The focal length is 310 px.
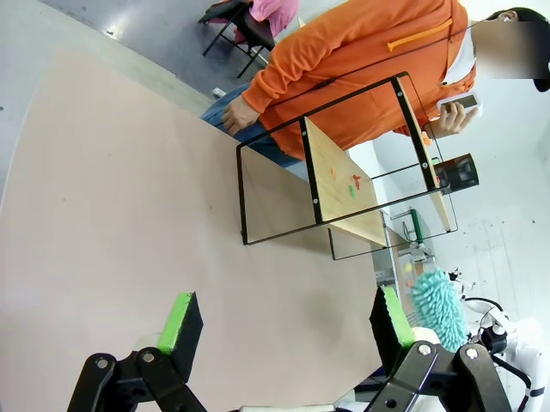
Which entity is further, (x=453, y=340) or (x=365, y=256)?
(x=365, y=256)

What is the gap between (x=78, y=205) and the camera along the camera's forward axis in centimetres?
31.6

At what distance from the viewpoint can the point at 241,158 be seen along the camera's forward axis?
25.12 inches

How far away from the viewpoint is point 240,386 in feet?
1.46

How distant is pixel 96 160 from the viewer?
1.151 ft

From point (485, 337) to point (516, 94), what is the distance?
9.568 feet

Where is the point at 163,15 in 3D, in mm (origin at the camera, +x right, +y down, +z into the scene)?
(-843, -1480, 1775)

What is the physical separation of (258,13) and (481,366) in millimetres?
2598

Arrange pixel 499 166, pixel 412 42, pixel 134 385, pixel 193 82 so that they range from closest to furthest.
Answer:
pixel 134 385 < pixel 412 42 < pixel 193 82 < pixel 499 166

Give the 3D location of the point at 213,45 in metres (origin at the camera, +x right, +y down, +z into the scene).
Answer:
(-0.558, -1.454, 2.243)

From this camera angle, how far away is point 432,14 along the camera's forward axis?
1.552 ft

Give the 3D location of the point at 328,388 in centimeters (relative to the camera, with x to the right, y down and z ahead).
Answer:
(11.4, 40.0, 66.6)

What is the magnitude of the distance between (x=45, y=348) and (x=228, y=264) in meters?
0.33

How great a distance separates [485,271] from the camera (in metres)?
3.27

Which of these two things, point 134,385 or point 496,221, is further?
point 496,221

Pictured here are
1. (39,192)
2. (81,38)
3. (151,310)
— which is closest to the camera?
(39,192)

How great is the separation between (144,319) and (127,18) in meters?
1.94

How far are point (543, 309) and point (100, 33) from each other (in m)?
4.89

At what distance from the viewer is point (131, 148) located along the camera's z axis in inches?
16.00

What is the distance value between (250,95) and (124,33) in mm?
1424

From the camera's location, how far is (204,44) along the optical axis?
84.17 inches

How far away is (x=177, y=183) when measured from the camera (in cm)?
46.8

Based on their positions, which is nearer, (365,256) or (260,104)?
(260,104)
